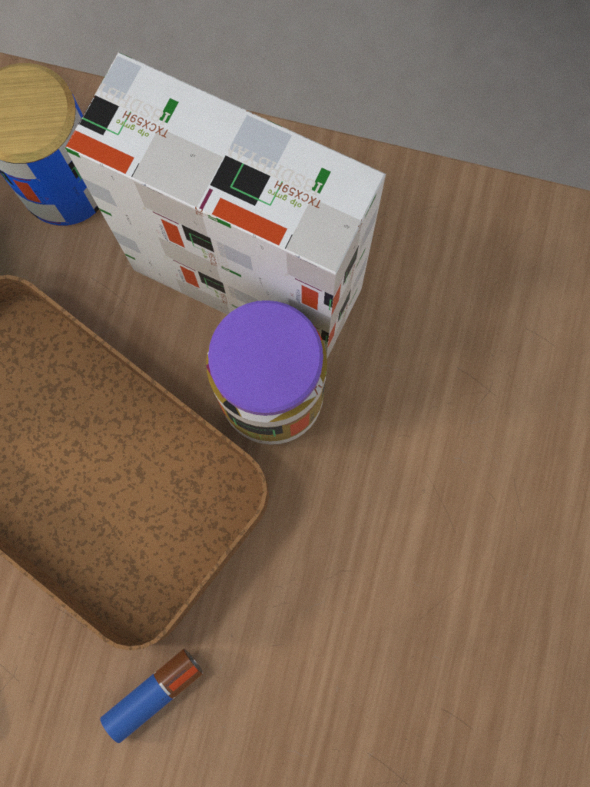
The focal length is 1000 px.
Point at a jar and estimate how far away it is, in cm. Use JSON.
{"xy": [268, 371], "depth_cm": 57.3}
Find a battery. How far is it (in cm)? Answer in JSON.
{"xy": [150, 695], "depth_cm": 65.0}
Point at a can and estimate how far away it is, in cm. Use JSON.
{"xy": [41, 144], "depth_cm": 60.9}
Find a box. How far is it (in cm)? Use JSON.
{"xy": [225, 197], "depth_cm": 50.5}
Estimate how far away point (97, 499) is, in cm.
68.9
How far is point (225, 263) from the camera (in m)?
0.580
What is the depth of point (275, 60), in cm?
158.2
